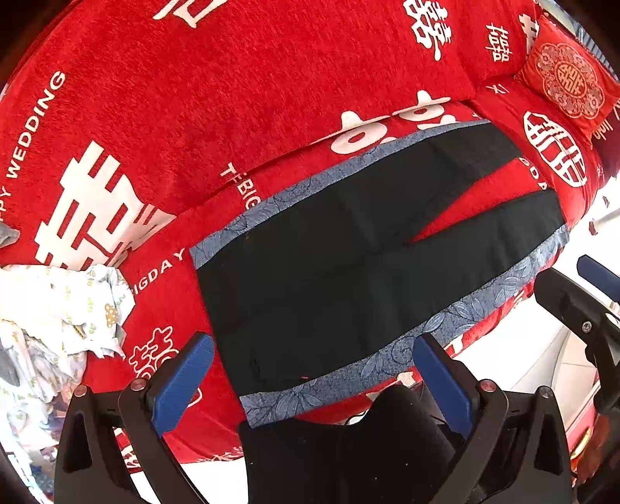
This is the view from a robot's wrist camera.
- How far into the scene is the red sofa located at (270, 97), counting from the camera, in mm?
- About 333 mm from the camera.
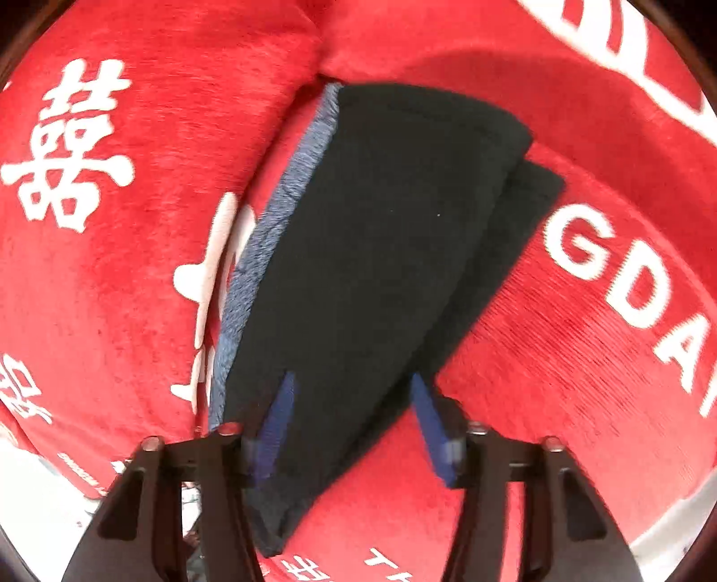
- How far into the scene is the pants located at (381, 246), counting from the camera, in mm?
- About 138 mm from the camera.
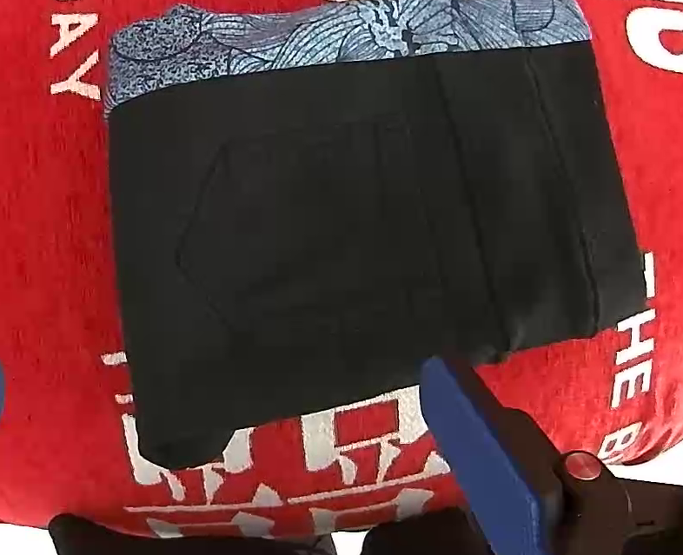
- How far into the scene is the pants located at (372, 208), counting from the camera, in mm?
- About 250 mm from the camera.
